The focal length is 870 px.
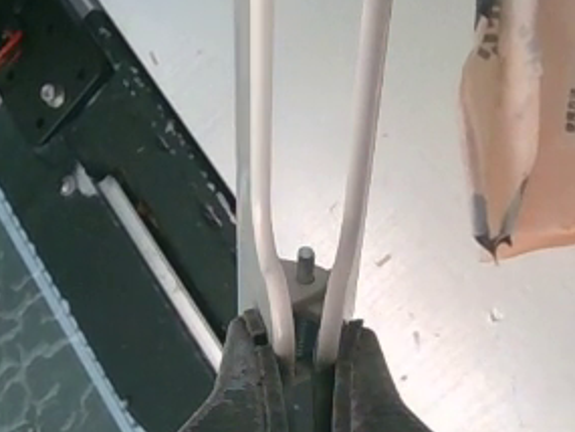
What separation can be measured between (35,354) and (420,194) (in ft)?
0.828

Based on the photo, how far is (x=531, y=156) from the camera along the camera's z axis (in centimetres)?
33.6

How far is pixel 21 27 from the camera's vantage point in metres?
0.529

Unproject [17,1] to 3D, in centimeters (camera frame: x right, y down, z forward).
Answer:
(-15.9, -12.6, 52.1)

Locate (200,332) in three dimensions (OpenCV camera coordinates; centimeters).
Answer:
(-4.5, 6.1, 45.7)

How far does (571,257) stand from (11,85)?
346 mm

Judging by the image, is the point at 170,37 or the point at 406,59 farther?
the point at 170,37

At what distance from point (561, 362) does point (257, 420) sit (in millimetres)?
295

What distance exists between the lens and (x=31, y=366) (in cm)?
51.3

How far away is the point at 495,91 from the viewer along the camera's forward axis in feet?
1.096

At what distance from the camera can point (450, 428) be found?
15.29 inches

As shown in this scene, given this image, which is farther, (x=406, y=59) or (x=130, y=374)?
(x=130, y=374)

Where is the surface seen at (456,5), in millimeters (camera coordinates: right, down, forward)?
(79, -98, 404)

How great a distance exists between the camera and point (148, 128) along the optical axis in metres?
0.488

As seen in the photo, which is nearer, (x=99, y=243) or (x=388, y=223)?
(x=388, y=223)

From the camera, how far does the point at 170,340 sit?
1.525ft

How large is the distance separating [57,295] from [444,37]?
264 mm

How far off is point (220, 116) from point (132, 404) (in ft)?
0.535

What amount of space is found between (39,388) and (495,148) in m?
0.310

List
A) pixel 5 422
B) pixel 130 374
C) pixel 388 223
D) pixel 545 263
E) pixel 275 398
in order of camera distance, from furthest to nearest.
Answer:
pixel 5 422
pixel 130 374
pixel 388 223
pixel 545 263
pixel 275 398

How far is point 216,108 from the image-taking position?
0.468m

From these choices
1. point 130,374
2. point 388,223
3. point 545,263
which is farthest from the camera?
point 130,374

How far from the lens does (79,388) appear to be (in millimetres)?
493
